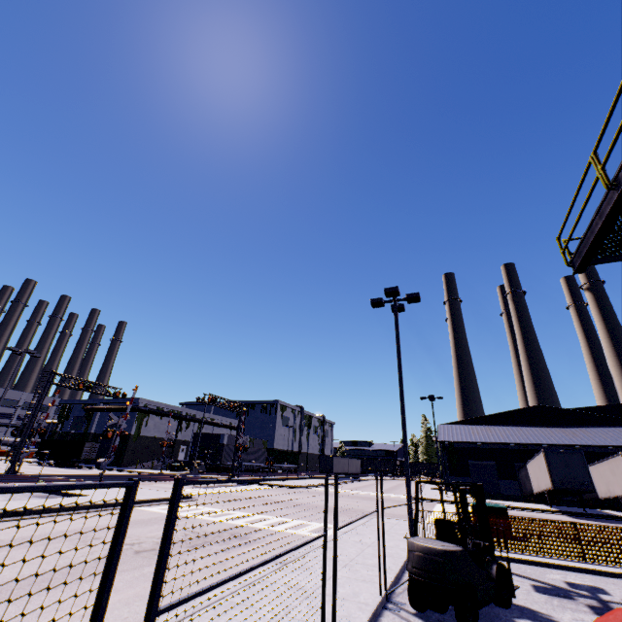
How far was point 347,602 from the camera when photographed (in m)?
5.78

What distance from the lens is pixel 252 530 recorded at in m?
12.5

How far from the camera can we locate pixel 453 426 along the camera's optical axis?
135ft

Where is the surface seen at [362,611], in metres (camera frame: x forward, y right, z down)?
(5.43, 0.89, 5.25)

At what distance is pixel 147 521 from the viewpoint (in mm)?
12898

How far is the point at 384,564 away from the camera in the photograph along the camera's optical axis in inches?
259

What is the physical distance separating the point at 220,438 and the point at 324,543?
62.8m

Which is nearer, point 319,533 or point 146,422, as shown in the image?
point 319,533

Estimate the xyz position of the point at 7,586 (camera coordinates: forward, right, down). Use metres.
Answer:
(6.21, -6.07, 5.50)

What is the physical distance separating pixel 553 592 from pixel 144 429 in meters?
59.5

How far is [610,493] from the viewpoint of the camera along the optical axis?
25938 millimetres

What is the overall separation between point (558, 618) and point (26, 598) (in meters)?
10.1

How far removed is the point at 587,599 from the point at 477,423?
38100 millimetres

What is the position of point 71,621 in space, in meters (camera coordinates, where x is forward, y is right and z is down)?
(5.10, -3.93, 5.09)

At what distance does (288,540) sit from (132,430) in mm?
50611

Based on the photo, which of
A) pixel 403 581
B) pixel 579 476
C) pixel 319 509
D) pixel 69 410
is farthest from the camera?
pixel 69 410

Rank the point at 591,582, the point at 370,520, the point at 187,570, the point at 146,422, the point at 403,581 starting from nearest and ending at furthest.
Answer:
the point at 403,581
the point at 187,570
the point at 591,582
the point at 370,520
the point at 146,422

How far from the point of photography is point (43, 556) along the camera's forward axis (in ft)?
4.50

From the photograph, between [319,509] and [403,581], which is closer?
[403,581]

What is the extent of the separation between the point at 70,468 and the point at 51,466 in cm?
440

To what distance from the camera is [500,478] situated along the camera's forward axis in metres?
37.5

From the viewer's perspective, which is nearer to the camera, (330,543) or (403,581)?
(403,581)

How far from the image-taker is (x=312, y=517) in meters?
16.2
